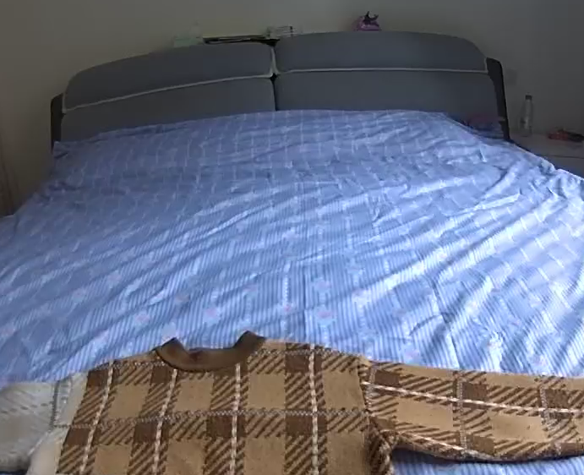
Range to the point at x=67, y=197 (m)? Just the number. 1.48
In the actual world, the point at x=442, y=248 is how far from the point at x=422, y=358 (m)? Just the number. 0.33
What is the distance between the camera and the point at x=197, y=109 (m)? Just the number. 2.01
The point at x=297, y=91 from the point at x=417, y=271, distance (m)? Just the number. 1.41
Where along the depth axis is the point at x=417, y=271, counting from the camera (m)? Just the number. 0.78
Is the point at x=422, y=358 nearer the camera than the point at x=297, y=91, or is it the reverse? point at x=422, y=358
